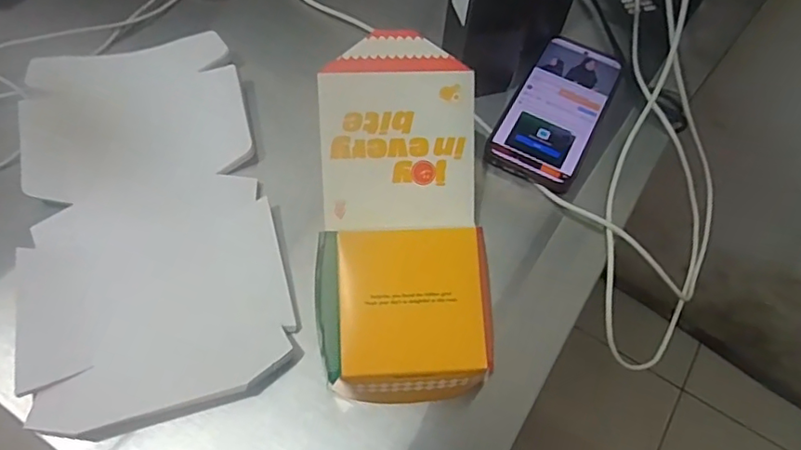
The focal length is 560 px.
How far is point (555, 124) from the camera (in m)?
0.49
